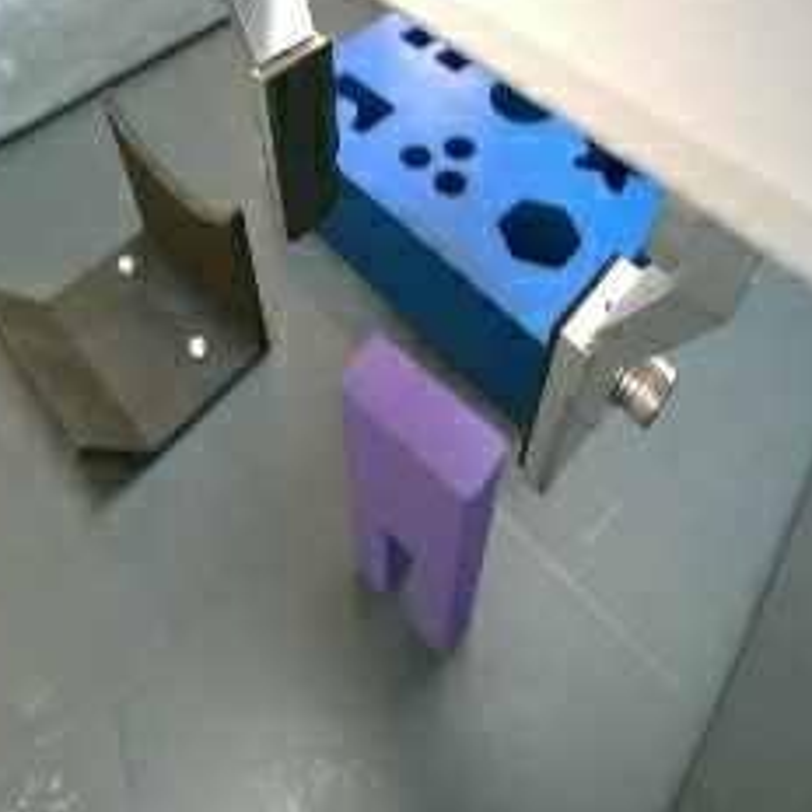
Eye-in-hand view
At its longest, the block measures roughly 10.2 centimetres.
The dark fixture sits 32.0 centimetres from the camera.
The Euclidean distance from the dark fixture located at [127, 309] to the blue board located at [477, 204] measures 20.7 centimetres.
